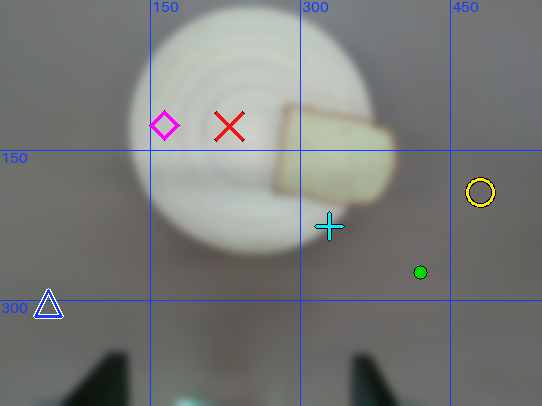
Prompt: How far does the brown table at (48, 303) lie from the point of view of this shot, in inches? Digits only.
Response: 22.7

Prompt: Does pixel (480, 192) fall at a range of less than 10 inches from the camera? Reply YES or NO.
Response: NO

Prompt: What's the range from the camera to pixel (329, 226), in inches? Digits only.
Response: 21.7

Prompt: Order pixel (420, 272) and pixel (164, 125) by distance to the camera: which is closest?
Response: pixel (164, 125)

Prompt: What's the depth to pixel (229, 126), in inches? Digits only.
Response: 19.6

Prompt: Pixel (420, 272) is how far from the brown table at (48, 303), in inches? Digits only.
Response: 22.8

